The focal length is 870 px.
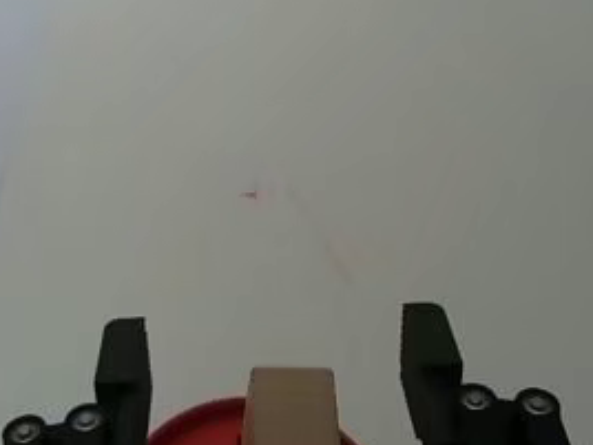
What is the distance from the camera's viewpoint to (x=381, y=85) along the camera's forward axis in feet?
1.15

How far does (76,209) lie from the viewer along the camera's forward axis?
291mm

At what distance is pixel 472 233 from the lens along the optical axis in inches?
12.07

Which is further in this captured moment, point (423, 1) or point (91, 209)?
point (423, 1)

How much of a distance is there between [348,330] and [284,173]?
0.216 ft

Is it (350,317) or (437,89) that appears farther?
(437,89)

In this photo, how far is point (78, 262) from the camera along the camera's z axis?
0.28 m

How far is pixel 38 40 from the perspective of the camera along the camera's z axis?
34.0 centimetres

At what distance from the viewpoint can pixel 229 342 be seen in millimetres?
271

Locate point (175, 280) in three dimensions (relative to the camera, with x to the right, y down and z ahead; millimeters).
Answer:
(-39, 18, 281)

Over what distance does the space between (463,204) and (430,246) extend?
2.4 centimetres

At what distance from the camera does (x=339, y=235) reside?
0.982 ft

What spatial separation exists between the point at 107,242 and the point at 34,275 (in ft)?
0.08

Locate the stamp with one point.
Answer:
(295, 441)

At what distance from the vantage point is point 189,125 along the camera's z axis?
321 mm

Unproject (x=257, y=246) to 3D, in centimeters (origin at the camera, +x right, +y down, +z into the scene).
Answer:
(-1.3, 0.8, 29.3)
